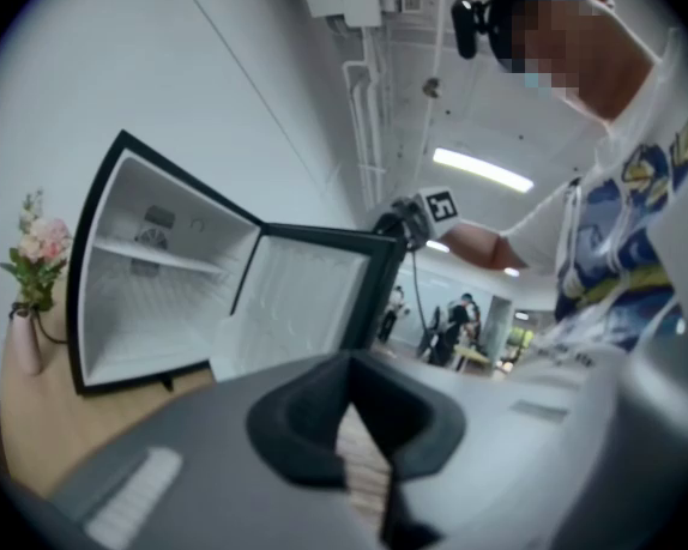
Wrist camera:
- excess range of the surface at (313, 159) relative to the surface at (216, 195): 1.41 m
- depth of the surface at (463, 273): 4.26 m
- the surface at (284, 162) observed depth: 1.37 m
